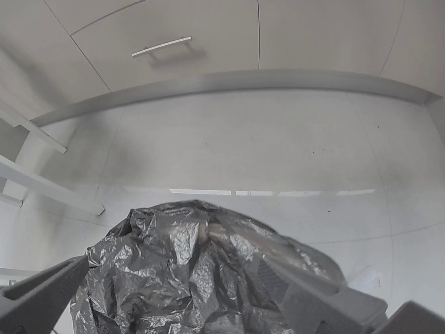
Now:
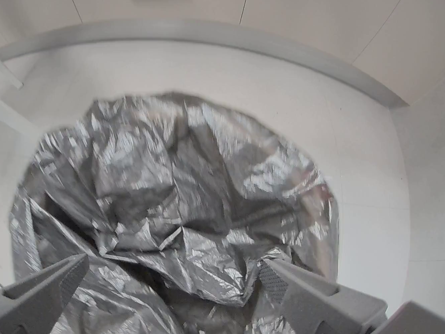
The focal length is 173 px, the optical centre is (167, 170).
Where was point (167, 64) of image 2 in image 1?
[197, 120]
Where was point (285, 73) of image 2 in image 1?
[315, 103]
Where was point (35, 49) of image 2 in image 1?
[74, 114]
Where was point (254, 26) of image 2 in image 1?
[274, 66]
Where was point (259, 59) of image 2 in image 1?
[286, 95]
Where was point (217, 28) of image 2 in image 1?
[238, 74]
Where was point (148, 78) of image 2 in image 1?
[181, 137]
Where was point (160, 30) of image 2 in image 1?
[185, 86]
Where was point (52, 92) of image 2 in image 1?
[94, 157]
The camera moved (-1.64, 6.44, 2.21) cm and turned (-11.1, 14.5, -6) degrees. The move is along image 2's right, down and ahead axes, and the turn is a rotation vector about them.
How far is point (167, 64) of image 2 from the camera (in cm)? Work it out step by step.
Match in image 1: (197, 120)
Lens distortion: too large to triangulate
Estimated depth: about 46.0 cm
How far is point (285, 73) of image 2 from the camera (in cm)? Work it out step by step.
Match in image 1: (315, 103)
Lens distortion: too large to triangulate
Estimated depth: about 43.8 cm
